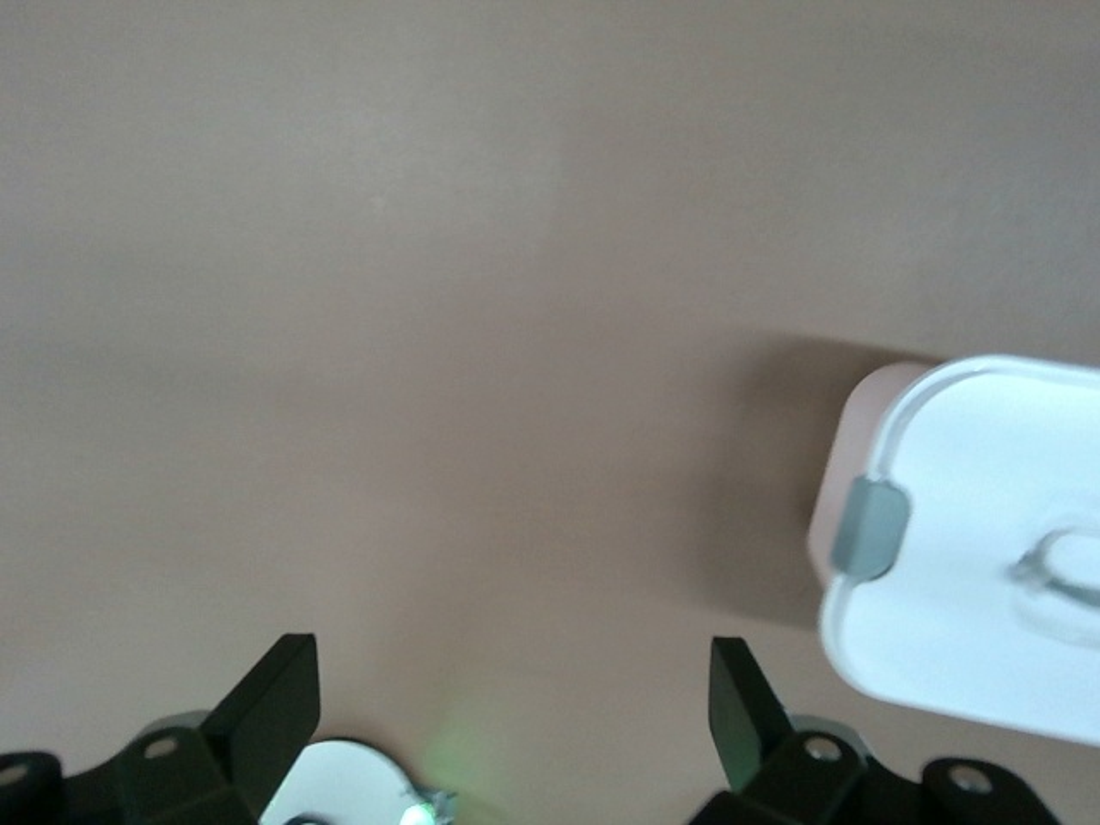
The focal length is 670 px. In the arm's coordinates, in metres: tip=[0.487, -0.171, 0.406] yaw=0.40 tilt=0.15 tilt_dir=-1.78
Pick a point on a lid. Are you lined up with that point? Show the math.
Lid: pixel (959, 611)
Going straight down, the gripper lands at: (585, 390)
Offset right in the picture ≈ 0.245 m
Offset up in the picture ≈ -0.120 m
Picture right, in the arm's axes = (cos(yaw), sin(yaw)) = (cos(0.40), sin(0.40)) = (0.921, 0.389)
Picture up, in the arm's axes = (-sin(yaw), cos(yaw)) = (-0.389, 0.921)
Move = offset right × picture right + offset up × picture up = 0.245 × (0.921, 0.389) + (-0.120) × (-0.389, 0.921) = (0.272, -0.015) m
Goal = tip + move = (0.487, -0.171) + (0.272, -0.015) = (0.759, -0.186) m
Distance to move = √(0.272² + (-0.015)²) = 0.272 m
Lined up (within 0.02 m)? 0.272 ≥ 0.02, so no
